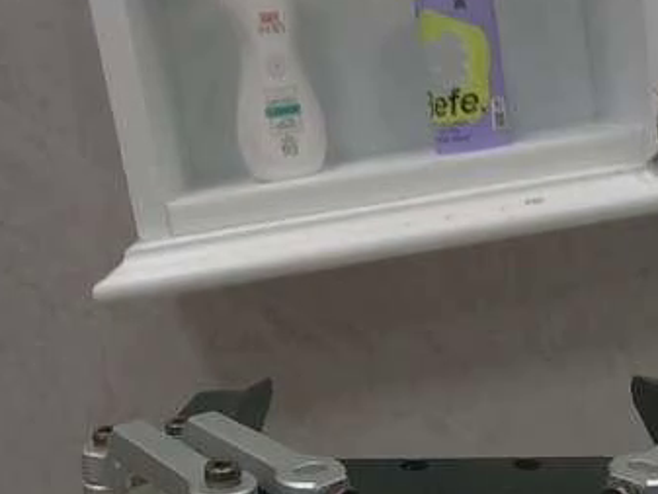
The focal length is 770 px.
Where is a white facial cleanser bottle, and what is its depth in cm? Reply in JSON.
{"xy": [266, 41], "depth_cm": 41.5}
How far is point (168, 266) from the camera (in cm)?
38.3
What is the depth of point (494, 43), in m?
0.427
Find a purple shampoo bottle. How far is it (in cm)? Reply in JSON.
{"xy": [461, 41], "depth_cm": 41.8}
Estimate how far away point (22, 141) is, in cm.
48.6
